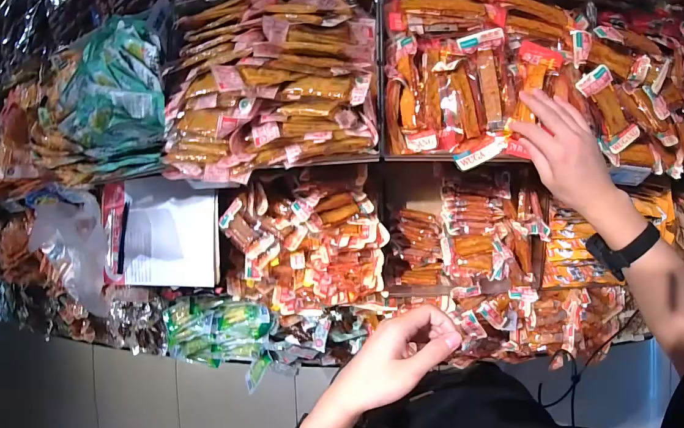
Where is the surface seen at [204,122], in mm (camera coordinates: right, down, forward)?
(-185, -121, 469)

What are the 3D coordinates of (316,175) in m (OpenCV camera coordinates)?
(-0.041, -0.061, 0.590)

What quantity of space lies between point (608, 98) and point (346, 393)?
478mm

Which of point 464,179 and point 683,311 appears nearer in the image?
point 683,311

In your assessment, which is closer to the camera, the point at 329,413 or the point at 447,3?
the point at 329,413

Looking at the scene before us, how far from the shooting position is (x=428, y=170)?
0.790 metres

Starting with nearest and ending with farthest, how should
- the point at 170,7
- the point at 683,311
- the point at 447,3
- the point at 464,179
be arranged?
1. the point at 683,311
2. the point at 447,3
3. the point at 170,7
4. the point at 464,179

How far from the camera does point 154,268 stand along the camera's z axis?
2.131ft

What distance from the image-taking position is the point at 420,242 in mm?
700

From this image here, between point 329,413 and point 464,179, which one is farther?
point 464,179

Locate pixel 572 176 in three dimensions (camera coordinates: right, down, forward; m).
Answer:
(0.247, -0.044, 0.353)

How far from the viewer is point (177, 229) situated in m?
0.649

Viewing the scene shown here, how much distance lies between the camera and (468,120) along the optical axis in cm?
43.7

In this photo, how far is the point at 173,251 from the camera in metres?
0.643

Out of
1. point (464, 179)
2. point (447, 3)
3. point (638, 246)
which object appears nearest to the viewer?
point (638, 246)

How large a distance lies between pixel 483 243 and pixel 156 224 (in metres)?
0.616

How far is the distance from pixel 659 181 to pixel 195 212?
872 mm

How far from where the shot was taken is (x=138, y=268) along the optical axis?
0.655 metres

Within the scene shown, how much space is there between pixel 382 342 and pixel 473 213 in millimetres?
428

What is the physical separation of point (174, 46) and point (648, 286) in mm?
681

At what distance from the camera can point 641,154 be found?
412mm

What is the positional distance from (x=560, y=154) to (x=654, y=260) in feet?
0.529

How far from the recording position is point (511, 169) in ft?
2.070
